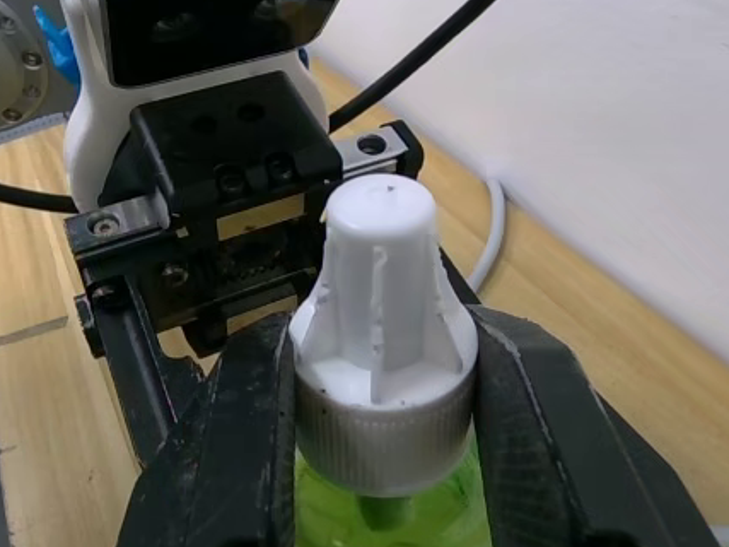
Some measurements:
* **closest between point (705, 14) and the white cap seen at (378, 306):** the white cap seen at (378, 306)
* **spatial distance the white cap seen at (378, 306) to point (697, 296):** 29.1 cm
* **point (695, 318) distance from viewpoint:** 33.3 cm
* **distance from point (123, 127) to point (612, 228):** 29.2 cm
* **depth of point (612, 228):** 36.1 cm
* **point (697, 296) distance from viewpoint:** 32.7 cm
